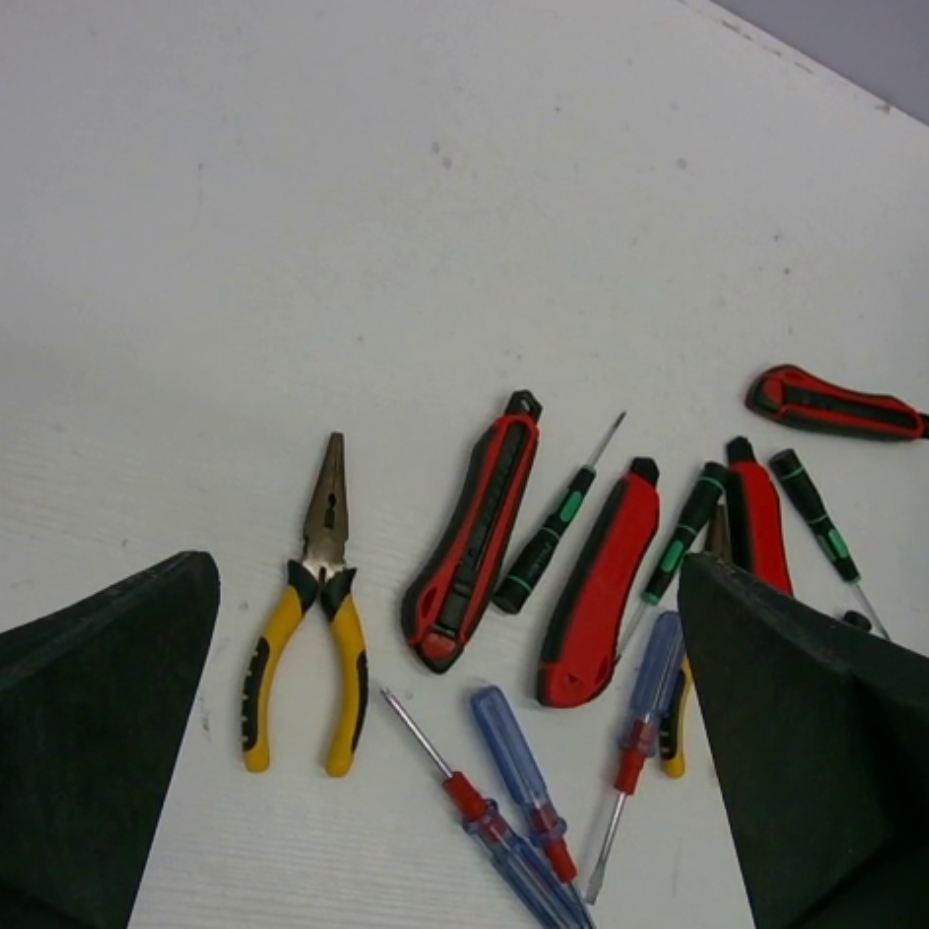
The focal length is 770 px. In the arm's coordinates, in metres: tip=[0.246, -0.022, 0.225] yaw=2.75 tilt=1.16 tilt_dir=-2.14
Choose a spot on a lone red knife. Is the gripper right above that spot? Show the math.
Lone red knife: at (837, 400)
Where the gripper would land: (291, 628)
Error right in the picture ≈ 0.351 m
Error up in the picture ≈ 0.154 m
Picture right, in the arm's axes = (cos(yaw), sin(yaw)) = (cos(2.75), sin(2.75)) = (-0.924, 0.382)
Picture up, in the arm's axes = (-sin(yaw), cos(yaw)) = (-0.382, -0.924)
Move = error right * picture right + error up * picture up = 0.351 * (-0.924, 0.382) + 0.154 * (-0.382, -0.924) = (-0.383, -0.008) m
Target = tip + move = (0.246, -0.022) + (-0.383, -0.008) = (-0.137, -0.030) m
Distance to move = sqrt((-0.383)^2 + (-0.008)^2) = 0.383 m
Lined up (within 0.02 m)? 0.383 >= 0.02, so no
